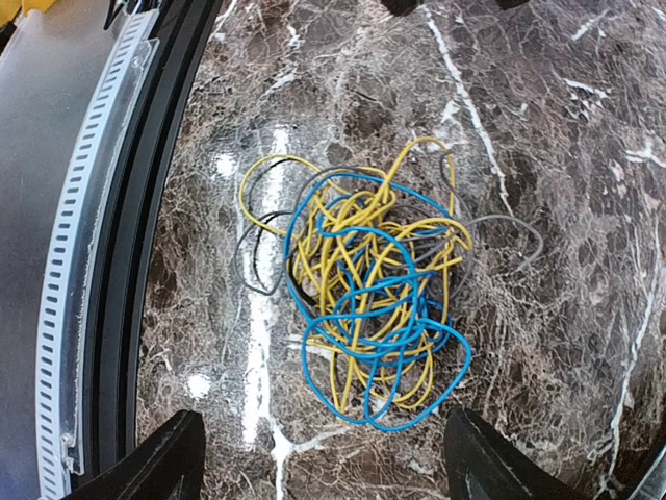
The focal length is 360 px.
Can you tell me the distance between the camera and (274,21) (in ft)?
0.863

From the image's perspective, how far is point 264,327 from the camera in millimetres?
212

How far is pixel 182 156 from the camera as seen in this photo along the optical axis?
0.817ft

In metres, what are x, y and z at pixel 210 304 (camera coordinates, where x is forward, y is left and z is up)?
(0.221, 0.073, -0.035)

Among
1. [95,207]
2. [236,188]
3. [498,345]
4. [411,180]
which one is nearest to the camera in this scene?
[498,345]

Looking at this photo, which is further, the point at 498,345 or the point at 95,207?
the point at 95,207

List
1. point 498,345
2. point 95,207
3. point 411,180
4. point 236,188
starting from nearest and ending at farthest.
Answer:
point 498,345, point 411,180, point 236,188, point 95,207

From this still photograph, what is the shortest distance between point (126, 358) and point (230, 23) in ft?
0.970

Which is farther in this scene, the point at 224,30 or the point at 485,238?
the point at 224,30

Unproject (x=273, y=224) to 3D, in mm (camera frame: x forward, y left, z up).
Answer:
(224, 32, 17)

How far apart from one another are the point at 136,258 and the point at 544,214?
0.282 m

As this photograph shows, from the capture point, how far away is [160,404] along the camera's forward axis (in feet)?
0.701

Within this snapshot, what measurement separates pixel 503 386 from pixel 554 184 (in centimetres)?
13.1

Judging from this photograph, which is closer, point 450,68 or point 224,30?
point 450,68

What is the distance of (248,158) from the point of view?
0.237 m

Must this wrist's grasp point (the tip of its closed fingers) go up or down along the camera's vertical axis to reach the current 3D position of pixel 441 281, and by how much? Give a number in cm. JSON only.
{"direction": "up", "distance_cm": 3.4}

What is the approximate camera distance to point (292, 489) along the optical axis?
188 mm

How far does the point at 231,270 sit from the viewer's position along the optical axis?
0.223 meters

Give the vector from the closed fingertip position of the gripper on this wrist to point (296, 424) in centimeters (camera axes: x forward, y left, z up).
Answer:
(10.3, 1.7, -5.2)

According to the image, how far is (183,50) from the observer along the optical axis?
0.903 ft

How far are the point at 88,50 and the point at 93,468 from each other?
17.02 inches

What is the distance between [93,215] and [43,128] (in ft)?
0.548

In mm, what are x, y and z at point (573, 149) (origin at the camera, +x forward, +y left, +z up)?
(197, -172, 70)

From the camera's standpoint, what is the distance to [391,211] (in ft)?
0.694

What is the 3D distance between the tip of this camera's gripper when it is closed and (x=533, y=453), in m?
0.058

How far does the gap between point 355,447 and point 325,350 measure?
0.062m

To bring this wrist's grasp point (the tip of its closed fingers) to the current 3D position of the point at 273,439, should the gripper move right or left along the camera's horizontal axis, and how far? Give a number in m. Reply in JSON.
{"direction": "left", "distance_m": 0.031}
